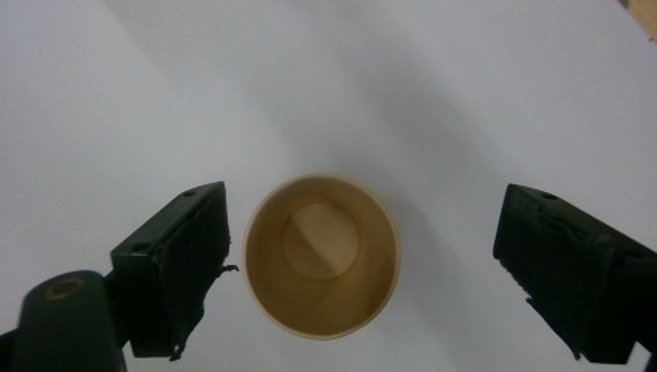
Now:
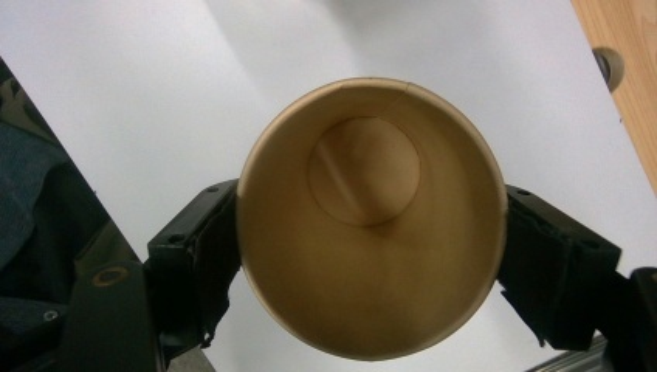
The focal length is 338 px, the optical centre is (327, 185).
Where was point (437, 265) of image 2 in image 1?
moved
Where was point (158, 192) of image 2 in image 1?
[33, 246]
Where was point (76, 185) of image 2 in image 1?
out of view
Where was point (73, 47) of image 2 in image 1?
out of view
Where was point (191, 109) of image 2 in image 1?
[76, 118]
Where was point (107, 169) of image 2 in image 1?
out of view
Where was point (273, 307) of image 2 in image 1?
on the gripper
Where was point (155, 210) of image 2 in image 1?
[29, 273]
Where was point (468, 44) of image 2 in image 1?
out of view
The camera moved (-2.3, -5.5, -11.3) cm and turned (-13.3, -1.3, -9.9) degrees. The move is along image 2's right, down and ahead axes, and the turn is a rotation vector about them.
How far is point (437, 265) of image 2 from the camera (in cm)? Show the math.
In image 1: it moved, so can't triangulate
Estimated depth ≈ 9.7 cm
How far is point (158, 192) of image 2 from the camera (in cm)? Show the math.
In image 1: (33, 246)
Lens distortion: small
With the camera's turn undone = (33, 246) rotated by (13.3, 1.3, 9.9) degrees = (46, 117)
Disparity in x = 46 - 158 = -112 px
Pixels from centre = 46 - 327 = -281 px
Depth = (focal length · move right - pixels from centre · move ahead) / disparity = (338 · (-2.3) - (-281) · (-11.3)) / (-112) = (-777.4 - 3175.3) / (-112) = -3952.7 / (-112) = 35.3 cm
